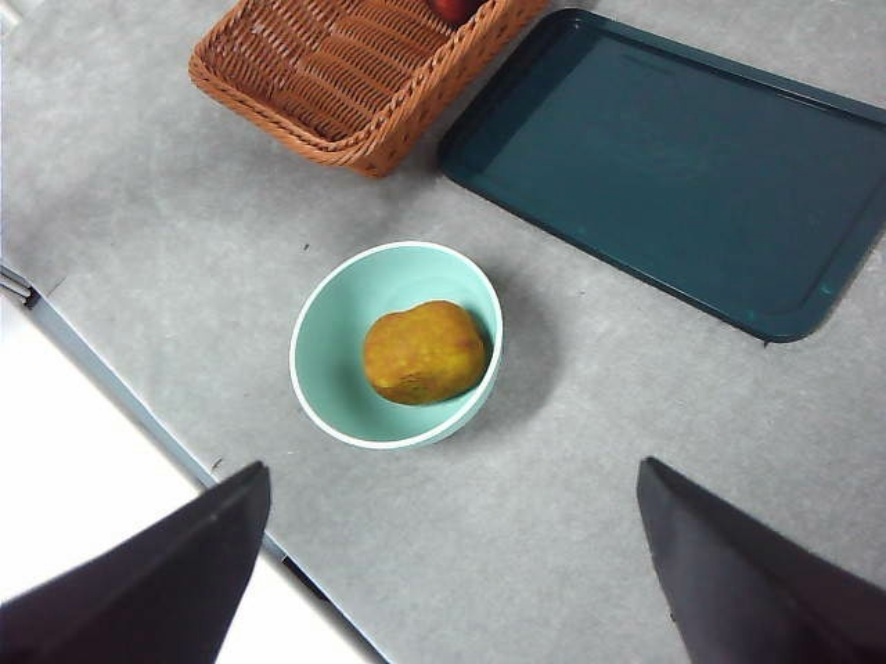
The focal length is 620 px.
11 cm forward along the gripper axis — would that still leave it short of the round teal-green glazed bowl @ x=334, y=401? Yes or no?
yes
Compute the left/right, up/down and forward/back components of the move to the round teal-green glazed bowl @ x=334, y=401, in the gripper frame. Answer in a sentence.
The gripper should go 6.9 cm to the left, 9.5 cm down and 21.3 cm forward.
